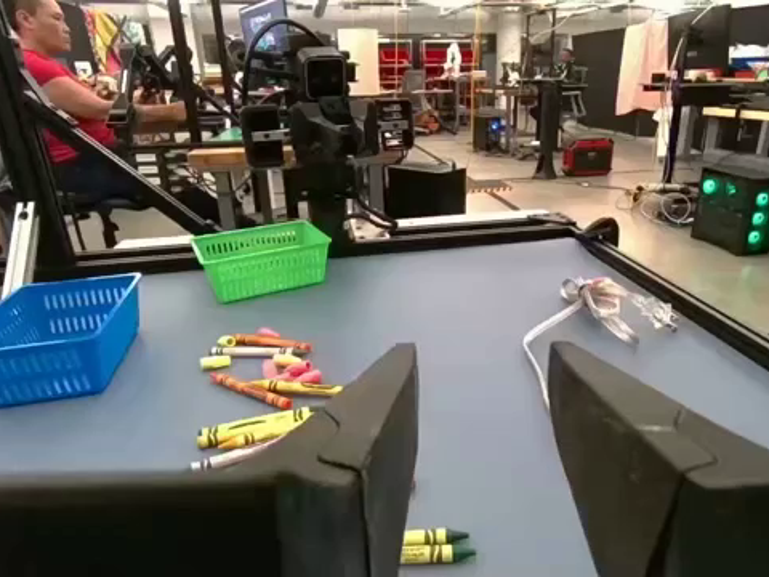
Which of the yellow crayon at (285, 387) or the yellow-green crayon at (418, 553) does not have the other one to its right, from the camera's view? Answer: The yellow-green crayon.
Would pulling the green tray at (265, 258) to the left bring it closer to the centre of the photo? Answer: No.
If the picture were rotated 270 degrees clockwise, would the yellow crayon at (285, 387) appear above or below the yellow-green crayon at (418, 553)? Answer: Below.
If paint floods the photo upward from the bottom, does the yellow crayon at (285, 387) stay clear of it longer than the yellow-green crayon at (418, 553)? Answer: Yes.
Which edge of the photo, left or right, is the blue tray at (37, 353) farther from? Answer: Right.
